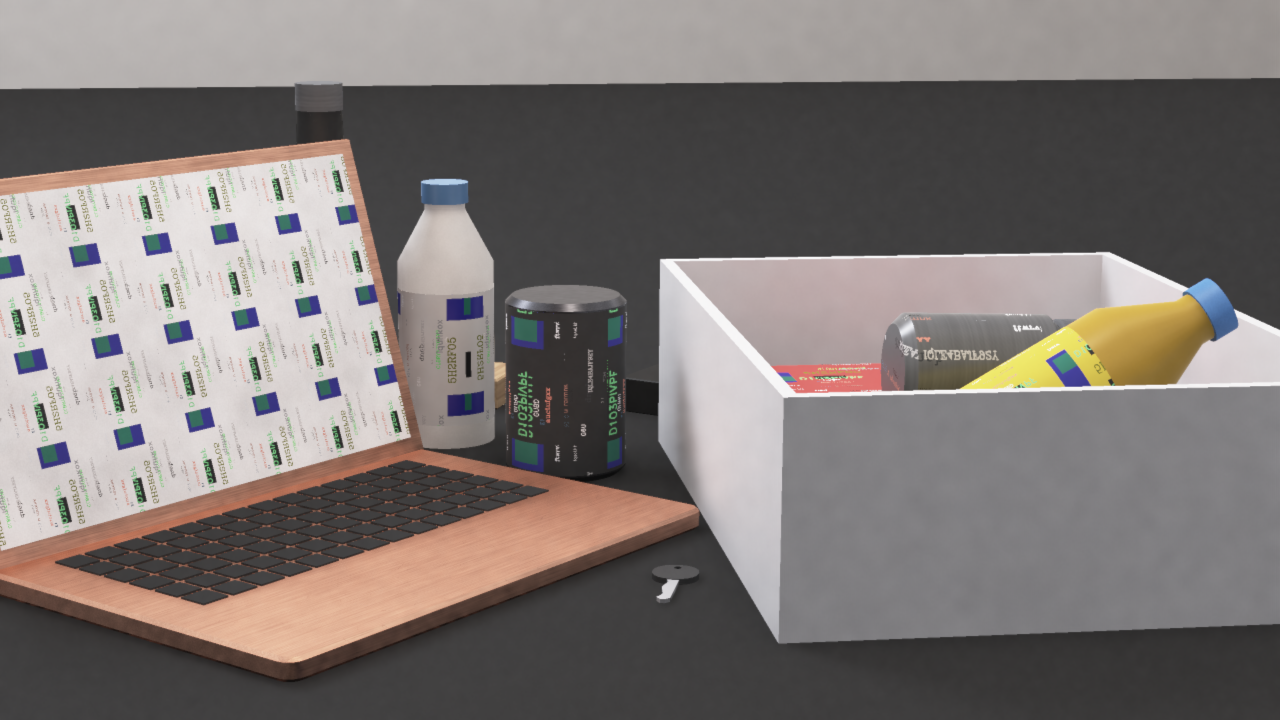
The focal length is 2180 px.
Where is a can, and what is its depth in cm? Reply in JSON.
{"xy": [566, 381], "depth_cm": 130.0}
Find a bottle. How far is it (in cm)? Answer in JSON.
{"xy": [448, 321], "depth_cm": 138.0}
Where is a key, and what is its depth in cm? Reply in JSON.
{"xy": [673, 579], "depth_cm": 112.1}
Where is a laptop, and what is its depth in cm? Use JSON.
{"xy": [248, 425], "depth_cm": 124.2}
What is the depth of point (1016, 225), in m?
2.387
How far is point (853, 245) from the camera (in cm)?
224.0
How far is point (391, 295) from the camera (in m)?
1.938
